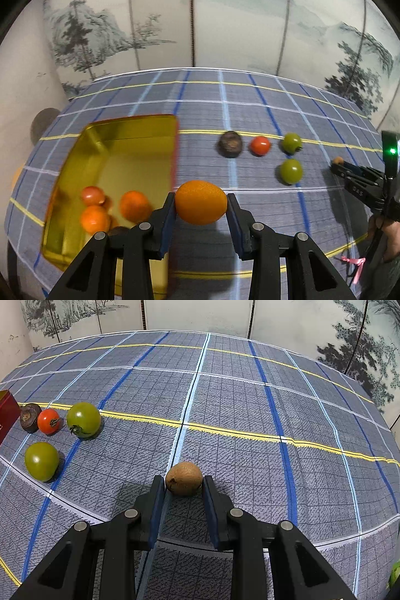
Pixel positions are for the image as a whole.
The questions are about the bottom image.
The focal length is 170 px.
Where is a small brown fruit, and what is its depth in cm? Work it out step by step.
Position in the image: (184, 478)
Opposite edges: (173, 494), (194, 464)
Span in pixels = √((194 − 173)² + (494 − 464)²) = 37 px
Real span ≈ 2.6 cm
Distance from the camera = focal length × real span ÷ span in pixels = 170 × 2.6 ÷ 37 = 11.9 cm
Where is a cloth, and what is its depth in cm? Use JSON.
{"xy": [238, 405], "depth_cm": 18.8}
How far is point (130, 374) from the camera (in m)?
0.24
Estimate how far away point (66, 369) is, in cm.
28.1
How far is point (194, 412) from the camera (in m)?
0.18
